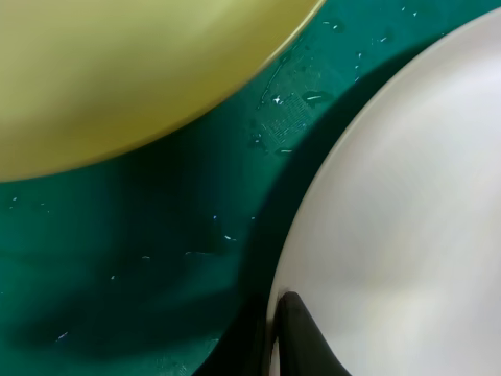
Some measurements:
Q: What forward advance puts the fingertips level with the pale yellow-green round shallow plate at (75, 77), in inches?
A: Depth-wise, along the approach, the pale yellow-green round shallow plate at (75, 77) lies in front of the fingers by 0.6 in.
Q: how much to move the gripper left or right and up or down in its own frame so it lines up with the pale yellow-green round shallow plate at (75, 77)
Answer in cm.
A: Aligning the claw with the pale yellow-green round shallow plate at (75, 77) in the gripper frame takes 4.8 cm to the left and 6.0 cm up.
